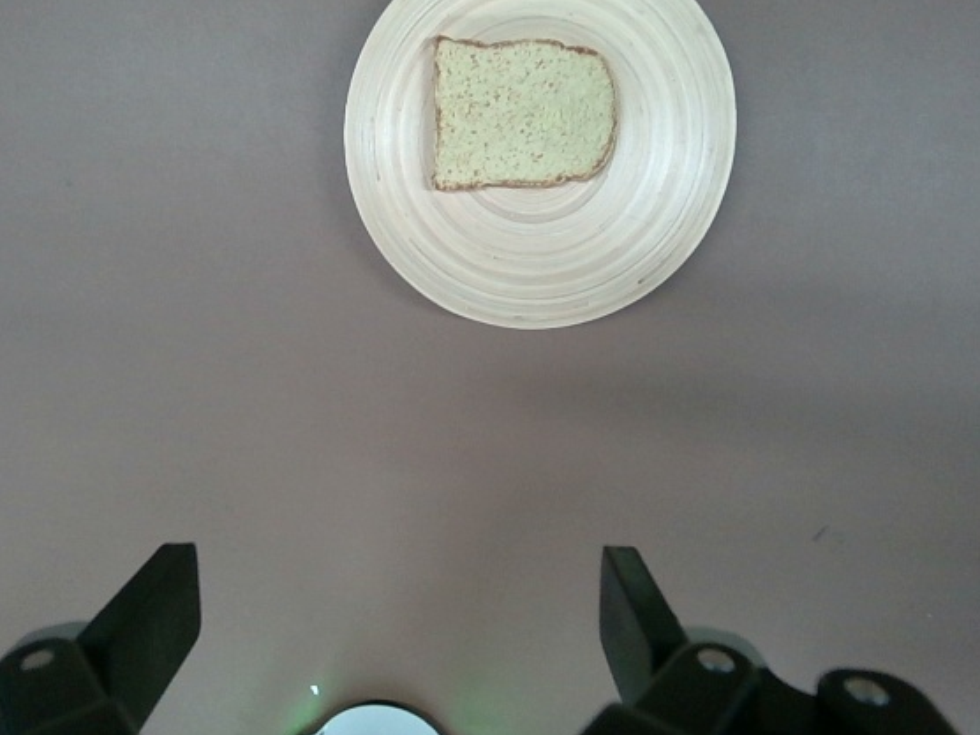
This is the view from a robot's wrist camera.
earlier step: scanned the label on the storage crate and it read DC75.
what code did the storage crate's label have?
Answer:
DC75
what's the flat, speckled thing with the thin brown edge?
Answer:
a slice of bread
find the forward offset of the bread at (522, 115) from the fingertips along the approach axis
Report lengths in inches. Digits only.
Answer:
15.3
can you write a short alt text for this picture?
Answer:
a robot gripper's view of a slice of bread on a round plate, set on a plain greyish surface.
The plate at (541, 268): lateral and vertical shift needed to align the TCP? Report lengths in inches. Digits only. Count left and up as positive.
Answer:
[-3.6, 3.0]
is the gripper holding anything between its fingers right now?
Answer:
no, there's nothing gripped between the fingers.
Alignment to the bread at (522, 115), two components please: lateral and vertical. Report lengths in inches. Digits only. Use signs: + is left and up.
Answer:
[-2.8, 7.7]
